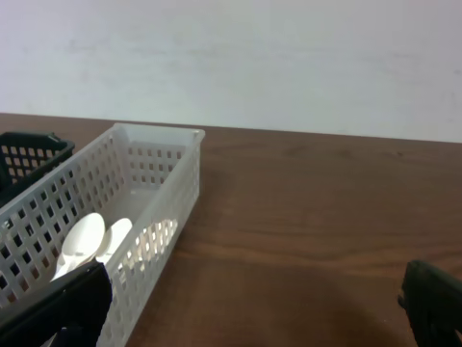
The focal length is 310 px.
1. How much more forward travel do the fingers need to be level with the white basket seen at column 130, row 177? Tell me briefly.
Around 31.8 centimetres to go.
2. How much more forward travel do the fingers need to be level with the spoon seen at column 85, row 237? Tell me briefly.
Around 19.0 centimetres to go.
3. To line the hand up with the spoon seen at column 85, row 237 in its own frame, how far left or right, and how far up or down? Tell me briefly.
Shift 17.1 centimetres to the left and 12.3 centimetres down.
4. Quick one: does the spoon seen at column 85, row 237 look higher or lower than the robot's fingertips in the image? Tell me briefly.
In the image, the spoon seen at column 85, row 237 appears higher than the robot's fingertips.
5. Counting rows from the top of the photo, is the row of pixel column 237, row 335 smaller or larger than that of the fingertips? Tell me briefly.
The row number is larger for pixel column 237, row 335.
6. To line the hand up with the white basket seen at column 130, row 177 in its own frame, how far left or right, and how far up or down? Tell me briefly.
Go 16.9 centimetres to the left and 11.6 centimetres down.
